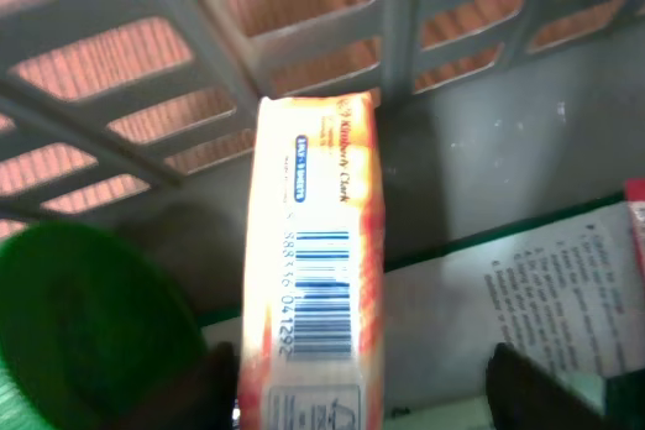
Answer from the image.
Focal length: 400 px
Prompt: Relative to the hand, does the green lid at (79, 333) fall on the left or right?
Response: left

